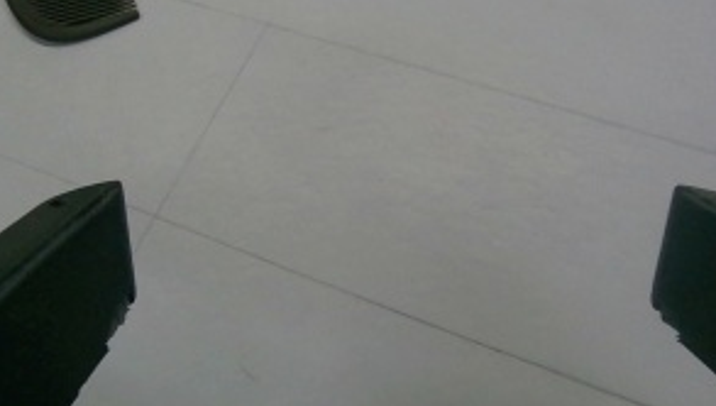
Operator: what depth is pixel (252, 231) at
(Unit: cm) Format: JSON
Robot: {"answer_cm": 18.4}
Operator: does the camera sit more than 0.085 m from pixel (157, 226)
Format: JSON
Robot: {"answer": true}
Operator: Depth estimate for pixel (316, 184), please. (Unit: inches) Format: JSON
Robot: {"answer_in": 7.5}
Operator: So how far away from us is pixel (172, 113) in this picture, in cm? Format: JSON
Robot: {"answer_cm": 20.3}
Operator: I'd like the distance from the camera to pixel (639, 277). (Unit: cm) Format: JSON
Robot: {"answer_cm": 17.6}
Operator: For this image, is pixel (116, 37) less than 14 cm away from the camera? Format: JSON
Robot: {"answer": false}
